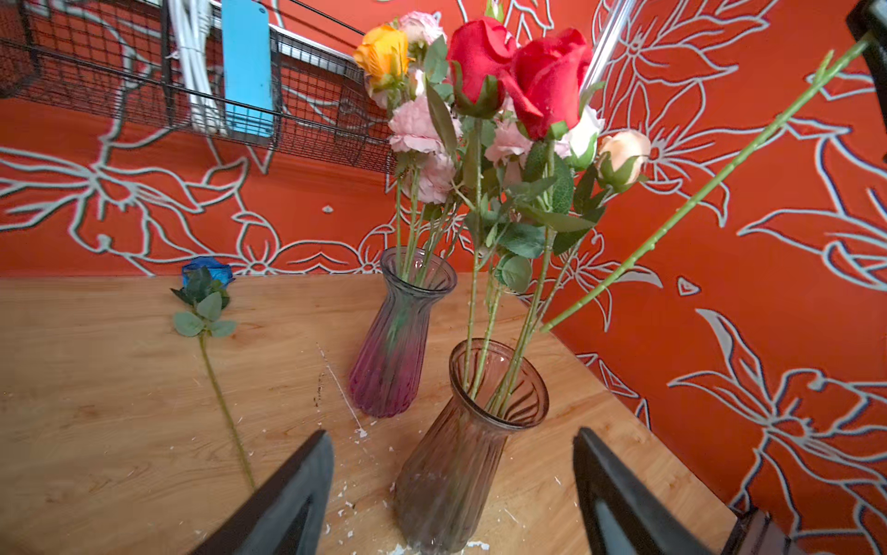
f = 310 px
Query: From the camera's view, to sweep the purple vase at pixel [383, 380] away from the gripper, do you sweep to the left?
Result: yes
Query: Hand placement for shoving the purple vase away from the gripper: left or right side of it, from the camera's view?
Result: right
